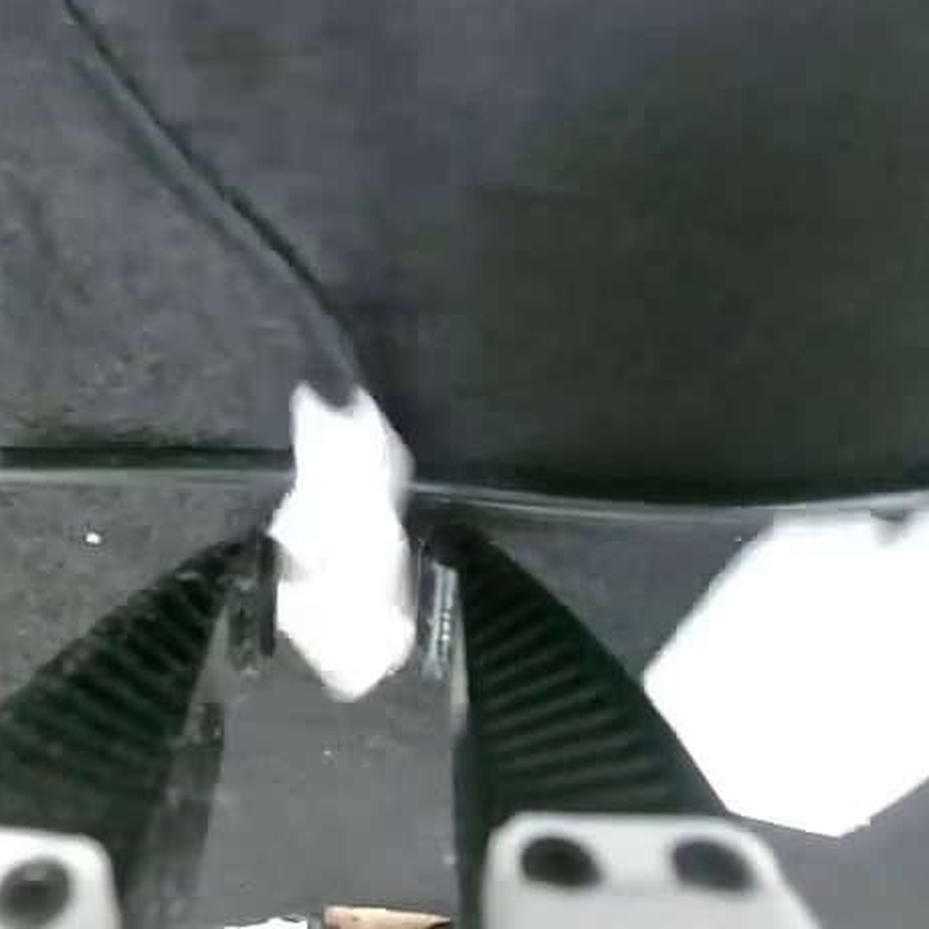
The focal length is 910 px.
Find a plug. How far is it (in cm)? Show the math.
Pixel: (348, 507)
Opposite edges: (273, 542), (409, 541)
Size in pixels = √((409 − 273)² + (542 − 541)²) = 136 px
True size ≈ 1.8 cm
Distance from the camera = focal length × true size ÷ size in pixels = 910 × 1.8 ÷ 136 = 12.0 cm
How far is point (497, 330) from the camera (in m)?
0.104
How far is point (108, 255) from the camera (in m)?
0.099
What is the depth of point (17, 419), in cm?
11.7
